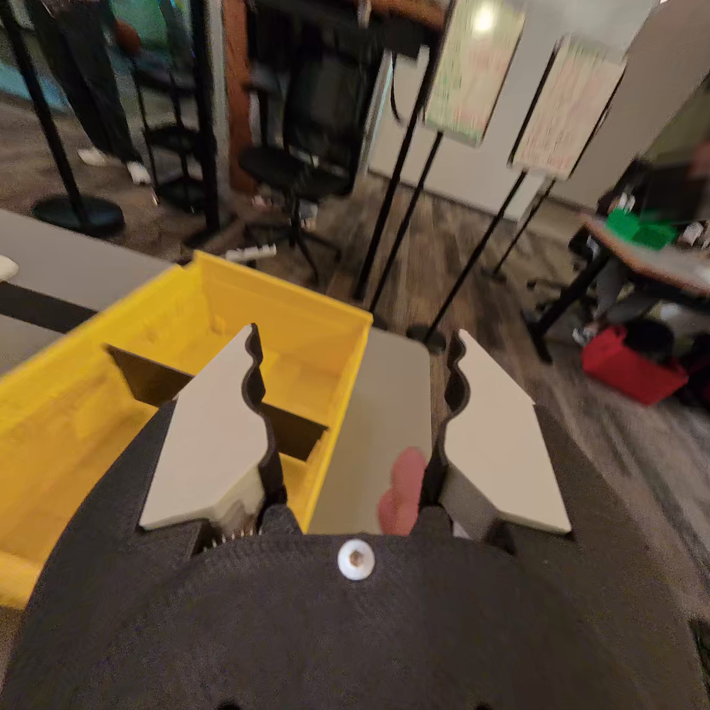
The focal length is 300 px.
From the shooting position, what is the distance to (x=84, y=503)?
61 millimetres

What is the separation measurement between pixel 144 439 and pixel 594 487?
0.106 m

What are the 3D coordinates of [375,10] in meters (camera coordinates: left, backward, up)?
(-0.072, -1.049, 1.214)

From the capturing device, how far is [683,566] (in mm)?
1172

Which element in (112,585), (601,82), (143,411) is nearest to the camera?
(112,585)

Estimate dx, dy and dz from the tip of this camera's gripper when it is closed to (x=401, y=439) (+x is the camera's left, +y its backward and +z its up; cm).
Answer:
(-5.5, -20.7, -11.7)

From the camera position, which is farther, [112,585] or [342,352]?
[342,352]

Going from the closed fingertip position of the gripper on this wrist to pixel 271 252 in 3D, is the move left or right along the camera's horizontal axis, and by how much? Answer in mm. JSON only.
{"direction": "left", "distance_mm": 433}

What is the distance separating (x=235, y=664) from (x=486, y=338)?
2091 mm

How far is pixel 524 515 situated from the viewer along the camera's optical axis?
6.0 cm

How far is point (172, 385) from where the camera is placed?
0.868 feet

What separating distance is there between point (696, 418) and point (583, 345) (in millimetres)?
756

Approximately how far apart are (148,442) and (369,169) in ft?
15.107

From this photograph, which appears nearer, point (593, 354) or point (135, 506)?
point (135, 506)

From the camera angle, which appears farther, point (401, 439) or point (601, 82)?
point (601, 82)

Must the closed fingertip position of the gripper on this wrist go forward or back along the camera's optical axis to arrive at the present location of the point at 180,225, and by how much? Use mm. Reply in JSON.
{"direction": "forward", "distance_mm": 1764}

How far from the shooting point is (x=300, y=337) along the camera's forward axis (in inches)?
14.76

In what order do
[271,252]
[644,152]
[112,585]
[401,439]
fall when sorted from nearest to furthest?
[112,585], [401,439], [271,252], [644,152]

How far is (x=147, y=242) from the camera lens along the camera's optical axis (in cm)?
170.1

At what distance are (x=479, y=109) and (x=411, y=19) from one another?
38.5 cm

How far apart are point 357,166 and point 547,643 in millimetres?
1926

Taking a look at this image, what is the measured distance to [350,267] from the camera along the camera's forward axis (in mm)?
2114

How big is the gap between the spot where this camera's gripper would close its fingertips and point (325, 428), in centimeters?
13.0

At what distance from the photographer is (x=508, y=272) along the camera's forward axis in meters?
2.832

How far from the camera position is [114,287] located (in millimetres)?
409

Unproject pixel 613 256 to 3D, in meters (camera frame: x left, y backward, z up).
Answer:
(-1.404, -1.619, 0.536)

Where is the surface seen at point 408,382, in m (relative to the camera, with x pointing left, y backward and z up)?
(-0.078, -0.430, -0.040)
